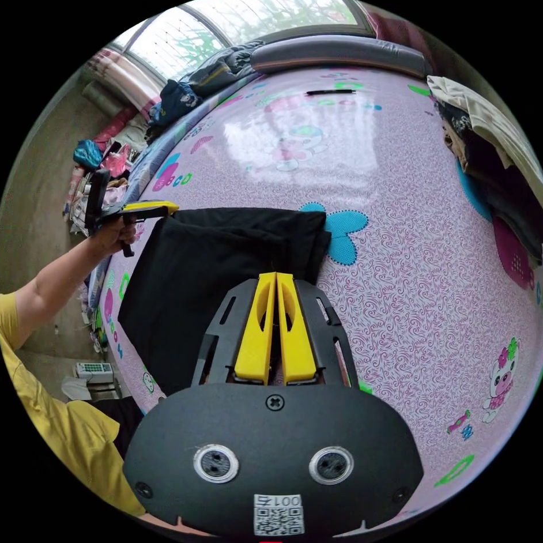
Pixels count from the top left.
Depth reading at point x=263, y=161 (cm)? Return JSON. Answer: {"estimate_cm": 25.8}
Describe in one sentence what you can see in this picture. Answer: A person in a yellow top holds a gripper by a black cloth lying on a pink patterned surface with cartoon designs, with another gripper in the foreground, piles of fabric around the edges and a window behind.
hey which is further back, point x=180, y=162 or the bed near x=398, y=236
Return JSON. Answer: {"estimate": "point x=180, y=162"}
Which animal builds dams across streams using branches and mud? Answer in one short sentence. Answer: Beavers build dams from branches and mud.
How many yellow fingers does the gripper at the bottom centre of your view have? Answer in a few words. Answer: Two yellow fingers.
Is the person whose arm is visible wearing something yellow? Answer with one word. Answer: Yes
